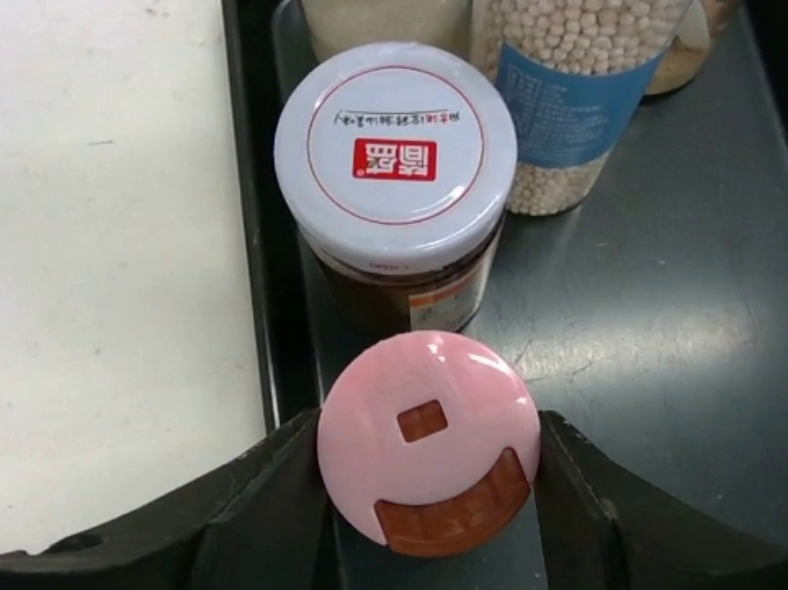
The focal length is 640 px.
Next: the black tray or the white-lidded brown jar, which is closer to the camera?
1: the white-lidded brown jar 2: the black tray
1
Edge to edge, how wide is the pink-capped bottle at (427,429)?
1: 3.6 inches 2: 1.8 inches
2
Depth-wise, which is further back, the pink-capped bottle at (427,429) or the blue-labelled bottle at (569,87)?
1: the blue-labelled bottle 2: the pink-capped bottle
1
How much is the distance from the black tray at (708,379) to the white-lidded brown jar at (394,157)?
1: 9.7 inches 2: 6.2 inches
2
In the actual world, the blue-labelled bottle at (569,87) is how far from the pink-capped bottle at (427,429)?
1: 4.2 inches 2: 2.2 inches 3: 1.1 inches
1
